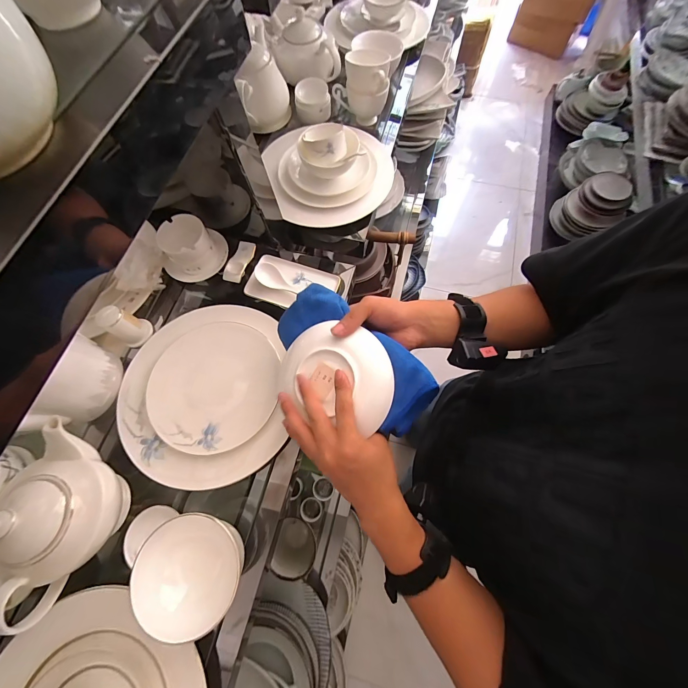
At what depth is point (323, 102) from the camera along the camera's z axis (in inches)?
25.29

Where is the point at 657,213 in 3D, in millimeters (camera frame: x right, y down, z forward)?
(262, -109, 258)

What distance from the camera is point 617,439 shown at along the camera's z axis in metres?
0.212

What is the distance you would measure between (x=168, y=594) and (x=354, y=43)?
1.078 meters

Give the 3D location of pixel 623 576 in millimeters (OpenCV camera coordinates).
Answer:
(163, 136, 180)

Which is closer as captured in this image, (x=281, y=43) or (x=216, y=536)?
(x=216, y=536)

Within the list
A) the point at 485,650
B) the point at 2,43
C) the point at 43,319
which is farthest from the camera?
the point at 43,319

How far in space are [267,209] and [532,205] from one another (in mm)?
2001

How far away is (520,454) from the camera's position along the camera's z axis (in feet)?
0.928

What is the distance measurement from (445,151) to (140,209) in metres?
1.529

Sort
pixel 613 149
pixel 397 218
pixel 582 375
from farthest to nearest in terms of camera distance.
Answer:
pixel 613 149
pixel 397 218
pixel 582 375

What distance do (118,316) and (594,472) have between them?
58.6 cm

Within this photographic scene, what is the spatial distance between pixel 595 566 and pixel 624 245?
0.260m

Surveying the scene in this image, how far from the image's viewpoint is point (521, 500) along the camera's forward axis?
26.0 cm

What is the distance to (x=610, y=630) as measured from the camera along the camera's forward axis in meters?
0.179

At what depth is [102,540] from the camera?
0.375 meters

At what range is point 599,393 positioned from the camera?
9.19 inches

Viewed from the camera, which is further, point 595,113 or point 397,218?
point 595,113

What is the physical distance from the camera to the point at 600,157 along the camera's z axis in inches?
71.22

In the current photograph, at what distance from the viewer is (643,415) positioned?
203 mm

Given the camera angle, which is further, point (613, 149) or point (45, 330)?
point (613, 149)

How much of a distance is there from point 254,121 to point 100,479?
68.1 centimetres

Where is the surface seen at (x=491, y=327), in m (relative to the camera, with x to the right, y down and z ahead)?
(0.189, -0.021, 0.395)
